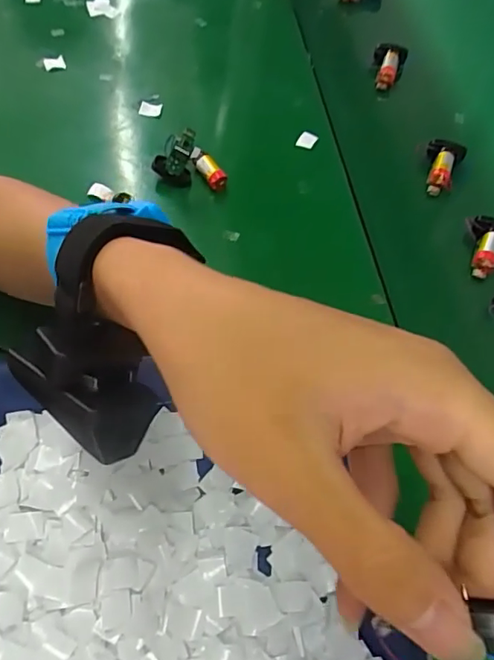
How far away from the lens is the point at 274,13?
571mm

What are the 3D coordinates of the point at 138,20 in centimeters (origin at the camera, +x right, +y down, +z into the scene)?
(-11.4, -32.6, 53.8)

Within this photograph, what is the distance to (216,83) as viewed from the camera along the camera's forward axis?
1.638 ft

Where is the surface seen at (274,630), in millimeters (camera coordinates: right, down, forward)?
(15, 161, 274)

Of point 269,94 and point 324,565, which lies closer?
point 324,565

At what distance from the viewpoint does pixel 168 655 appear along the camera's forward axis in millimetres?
262

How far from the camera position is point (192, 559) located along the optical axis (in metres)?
0.286

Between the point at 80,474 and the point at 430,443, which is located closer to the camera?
the point at 430,443

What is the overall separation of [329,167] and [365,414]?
367 mm

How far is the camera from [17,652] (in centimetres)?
25.7

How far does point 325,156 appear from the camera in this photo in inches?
18.28

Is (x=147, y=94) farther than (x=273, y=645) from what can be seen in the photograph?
Yes

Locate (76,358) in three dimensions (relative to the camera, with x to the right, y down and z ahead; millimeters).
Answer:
(-66, 11, 196)

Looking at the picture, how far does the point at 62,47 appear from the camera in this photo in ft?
1.678

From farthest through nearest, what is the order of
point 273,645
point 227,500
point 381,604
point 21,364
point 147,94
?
point 147,94 → point 227,500 → point 273,645 → point 21,364 → point 381,604

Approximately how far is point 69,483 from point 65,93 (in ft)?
1.212

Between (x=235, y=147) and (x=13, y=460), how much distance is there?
333 millimetres

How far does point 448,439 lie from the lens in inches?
5.18

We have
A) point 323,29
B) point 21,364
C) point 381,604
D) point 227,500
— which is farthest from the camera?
point 323,29

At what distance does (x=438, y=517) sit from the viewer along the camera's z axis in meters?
0.163

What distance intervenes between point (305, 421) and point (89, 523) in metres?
0.207

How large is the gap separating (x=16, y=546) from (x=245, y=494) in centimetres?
13.1

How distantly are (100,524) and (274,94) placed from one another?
1.393ft
